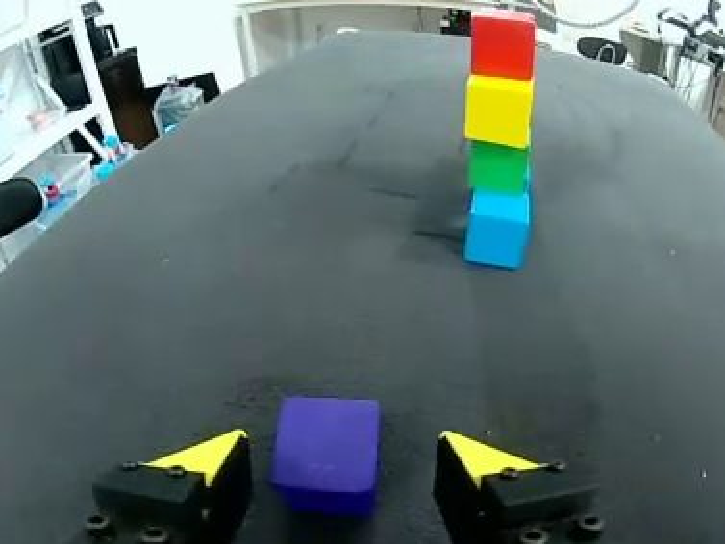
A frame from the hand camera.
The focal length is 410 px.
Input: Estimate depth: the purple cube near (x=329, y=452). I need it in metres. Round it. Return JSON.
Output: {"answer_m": 0.11}
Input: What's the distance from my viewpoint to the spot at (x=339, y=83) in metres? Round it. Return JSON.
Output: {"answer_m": 0.46}
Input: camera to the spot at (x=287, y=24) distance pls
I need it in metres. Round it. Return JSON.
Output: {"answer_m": 2.89}
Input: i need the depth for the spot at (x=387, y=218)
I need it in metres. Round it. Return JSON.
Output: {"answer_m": 0.24}
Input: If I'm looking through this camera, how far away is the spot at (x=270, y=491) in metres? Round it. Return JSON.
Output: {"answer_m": 0.13}
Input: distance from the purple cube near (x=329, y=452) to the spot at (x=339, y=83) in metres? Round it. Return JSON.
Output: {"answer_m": 0.45}
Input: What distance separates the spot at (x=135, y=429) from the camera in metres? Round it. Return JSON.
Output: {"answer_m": 0.14}
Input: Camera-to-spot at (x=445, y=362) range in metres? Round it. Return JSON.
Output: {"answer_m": 0.17}
